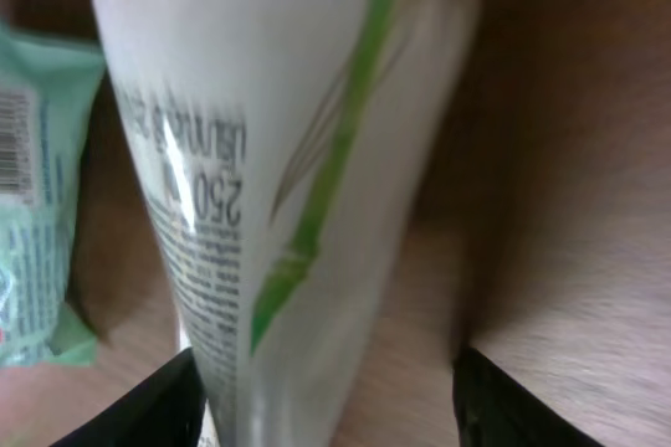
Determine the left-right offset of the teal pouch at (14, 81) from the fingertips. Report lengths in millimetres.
left by 68 mm

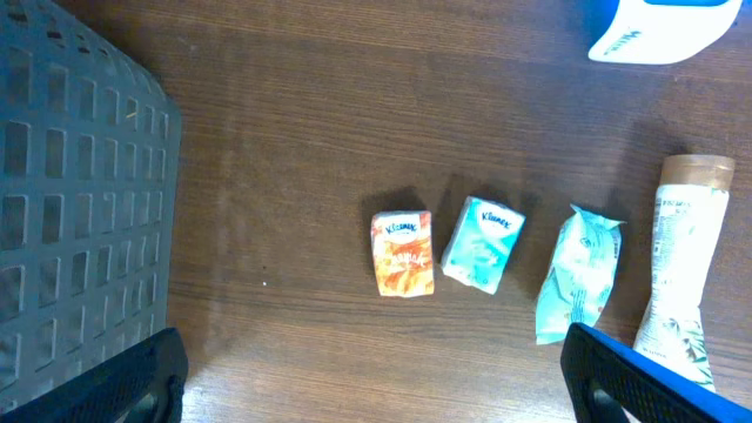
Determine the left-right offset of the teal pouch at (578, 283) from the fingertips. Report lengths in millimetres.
right by 172 mm

